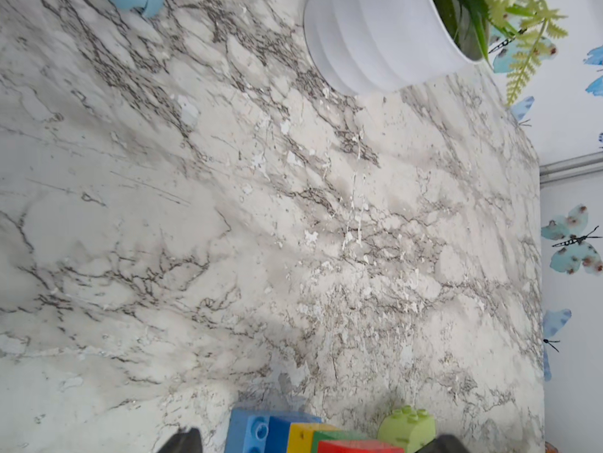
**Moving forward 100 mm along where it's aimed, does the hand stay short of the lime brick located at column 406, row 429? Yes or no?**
Yes.

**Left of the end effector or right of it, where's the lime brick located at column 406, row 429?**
Right.

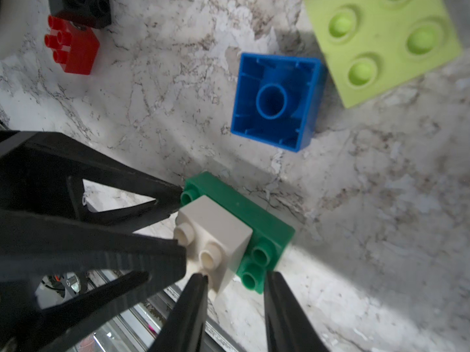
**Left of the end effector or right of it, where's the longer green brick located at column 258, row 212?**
Right.

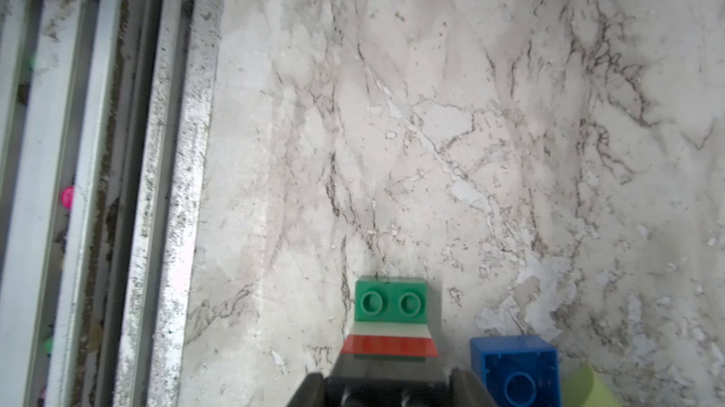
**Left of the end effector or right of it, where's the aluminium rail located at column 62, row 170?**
Left.

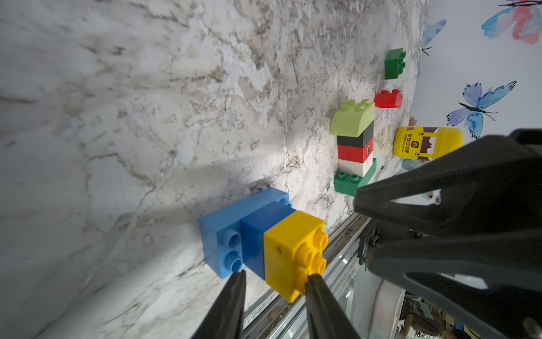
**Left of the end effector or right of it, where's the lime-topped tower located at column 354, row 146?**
Right.

